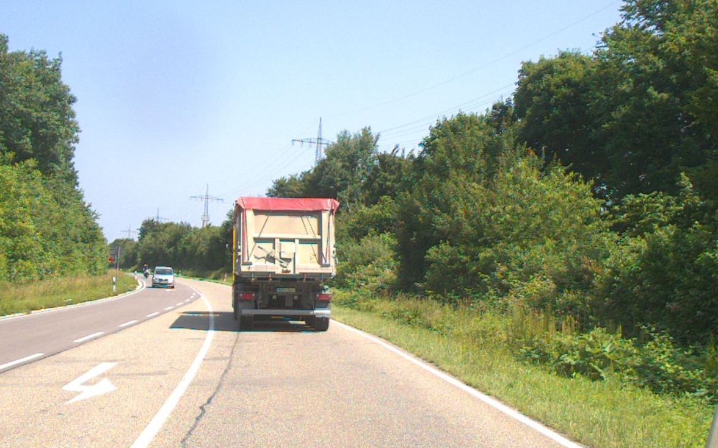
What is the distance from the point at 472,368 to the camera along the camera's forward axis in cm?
1585

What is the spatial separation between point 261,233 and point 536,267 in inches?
436

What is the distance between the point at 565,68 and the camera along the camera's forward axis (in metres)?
62.0

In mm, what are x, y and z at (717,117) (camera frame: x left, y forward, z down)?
(-9878, 27654, -2775)

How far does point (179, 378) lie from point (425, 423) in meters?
4.92

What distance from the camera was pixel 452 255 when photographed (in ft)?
125

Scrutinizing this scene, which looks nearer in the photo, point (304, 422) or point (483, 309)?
point (304, 422)

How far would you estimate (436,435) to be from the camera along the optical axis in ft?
31.3

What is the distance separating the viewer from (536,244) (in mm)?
33101

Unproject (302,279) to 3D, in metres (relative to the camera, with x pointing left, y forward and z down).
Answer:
(1.43, 24.83, 1.34)

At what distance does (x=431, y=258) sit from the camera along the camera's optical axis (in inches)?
1558

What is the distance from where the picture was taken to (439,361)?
57.5 ft

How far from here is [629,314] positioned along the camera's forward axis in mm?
22231

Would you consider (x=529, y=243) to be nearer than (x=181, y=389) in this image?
No

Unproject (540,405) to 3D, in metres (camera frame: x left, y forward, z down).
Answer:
(-2.11, 11.43, 2.01)

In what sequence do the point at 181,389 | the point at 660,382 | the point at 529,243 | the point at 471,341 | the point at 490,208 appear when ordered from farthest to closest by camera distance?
1. the point at 490,208
2. the point at 529,243
3. the point at 471,341
4. the point at 660,382
5. the point at 181,389

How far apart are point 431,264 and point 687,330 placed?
22.8 meters

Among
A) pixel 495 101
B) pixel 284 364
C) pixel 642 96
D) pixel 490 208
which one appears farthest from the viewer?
pixel 495 101

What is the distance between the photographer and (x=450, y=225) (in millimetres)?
40093

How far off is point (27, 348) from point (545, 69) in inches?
1941

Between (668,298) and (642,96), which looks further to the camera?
(642,96)

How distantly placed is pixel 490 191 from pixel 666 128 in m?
11.5

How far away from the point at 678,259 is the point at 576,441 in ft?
36.8
